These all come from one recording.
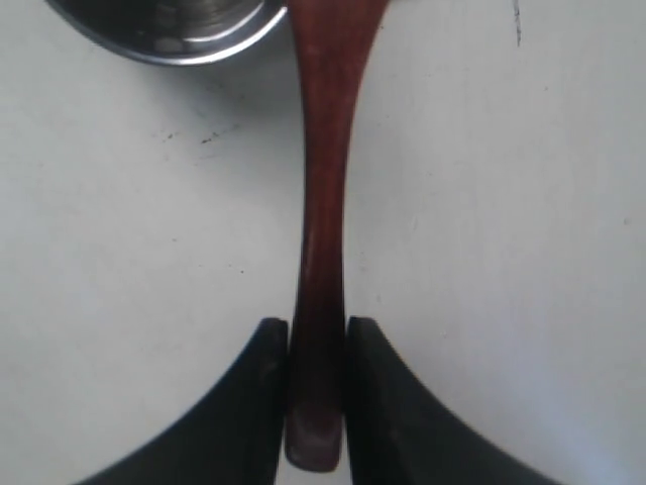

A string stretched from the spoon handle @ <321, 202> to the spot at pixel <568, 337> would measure 299 millimeters.
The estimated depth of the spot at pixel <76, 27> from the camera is 112 millimeters.
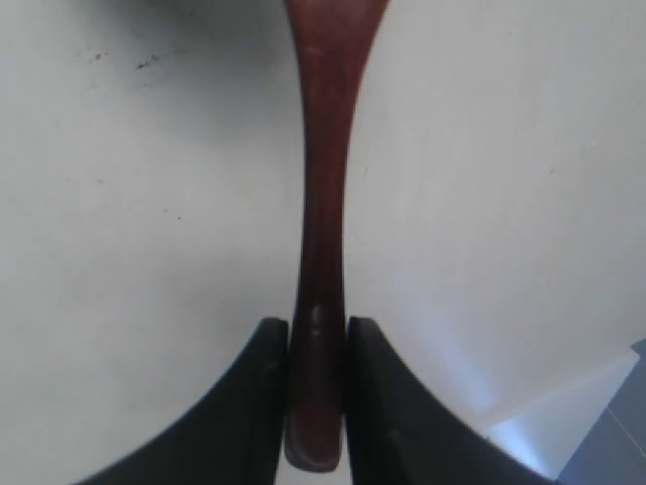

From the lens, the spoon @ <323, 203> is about 95 millimeters away.
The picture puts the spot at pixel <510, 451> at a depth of 701 millimeters.
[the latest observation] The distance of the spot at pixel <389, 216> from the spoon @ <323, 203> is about 185 millimeters.
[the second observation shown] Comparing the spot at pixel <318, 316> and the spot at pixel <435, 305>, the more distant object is the spot at pixel <435, 305>.
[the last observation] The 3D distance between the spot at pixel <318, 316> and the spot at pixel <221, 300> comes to 181 millimeters.
